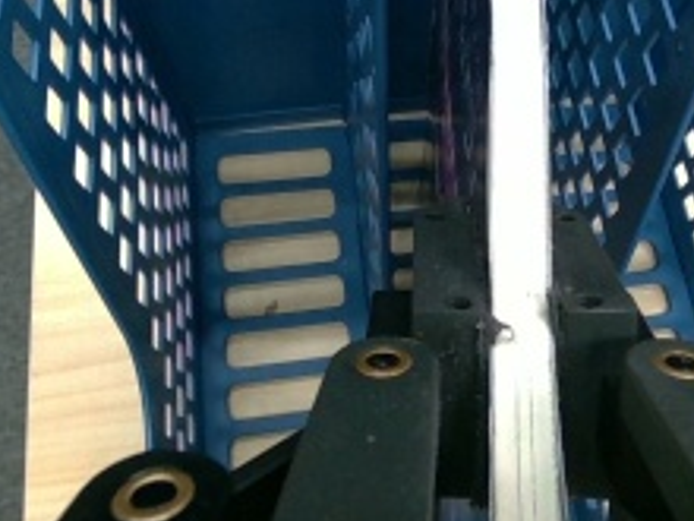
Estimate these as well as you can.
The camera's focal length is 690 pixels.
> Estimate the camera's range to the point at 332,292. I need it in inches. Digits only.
13.7
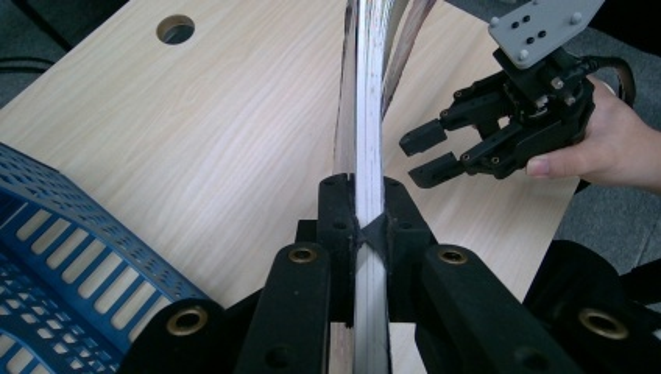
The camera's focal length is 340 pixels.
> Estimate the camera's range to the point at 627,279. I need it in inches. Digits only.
19.6
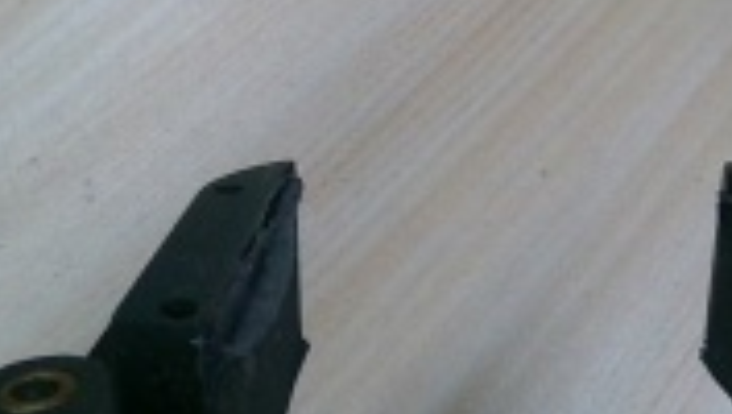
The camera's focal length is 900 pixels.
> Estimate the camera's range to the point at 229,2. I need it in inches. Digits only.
6.8
